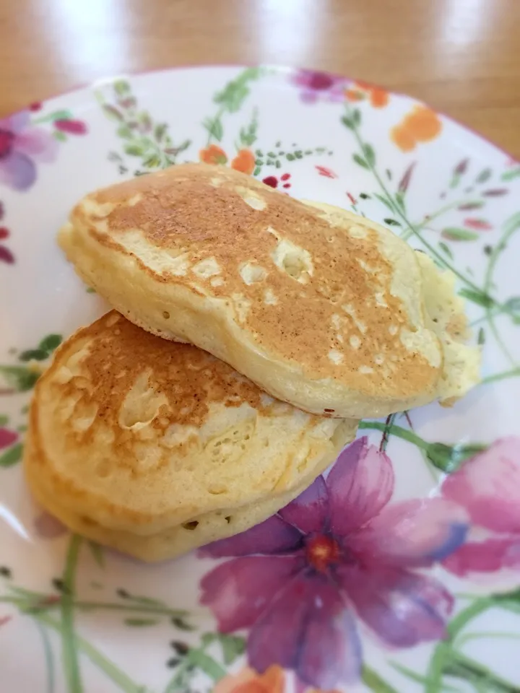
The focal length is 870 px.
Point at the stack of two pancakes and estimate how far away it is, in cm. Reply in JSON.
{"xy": [245, 367], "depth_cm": 21.6}
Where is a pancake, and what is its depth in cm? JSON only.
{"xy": [266, 288], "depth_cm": 22.1}
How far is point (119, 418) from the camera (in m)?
0.218
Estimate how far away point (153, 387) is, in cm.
22.4
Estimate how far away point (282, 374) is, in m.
0.211
